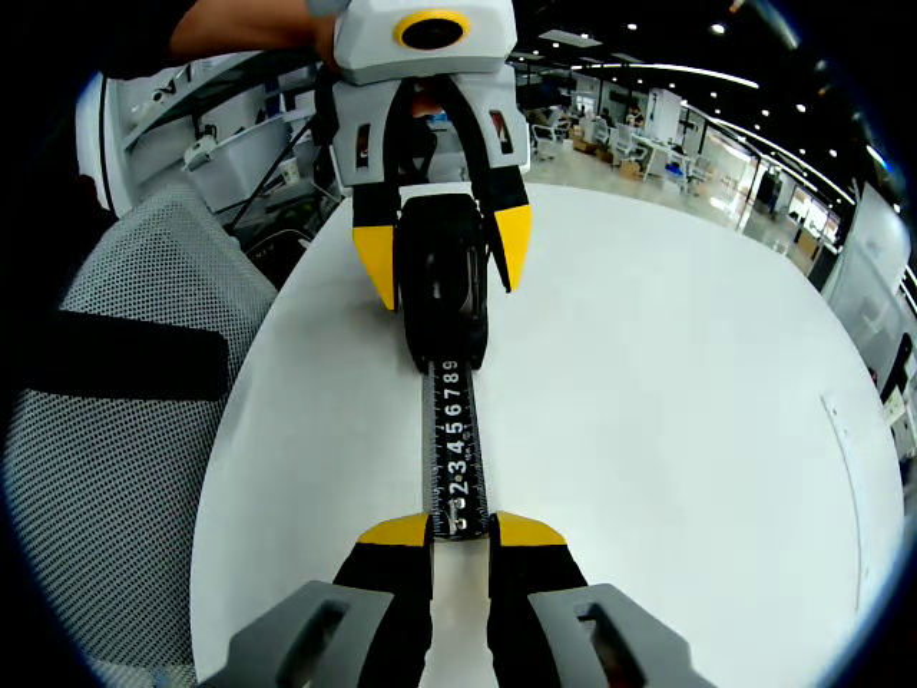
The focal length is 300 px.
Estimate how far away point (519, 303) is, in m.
0.22
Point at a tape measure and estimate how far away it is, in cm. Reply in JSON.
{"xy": [460, 515], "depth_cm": 11.4}
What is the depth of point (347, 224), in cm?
33.7
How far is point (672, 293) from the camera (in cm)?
23.8
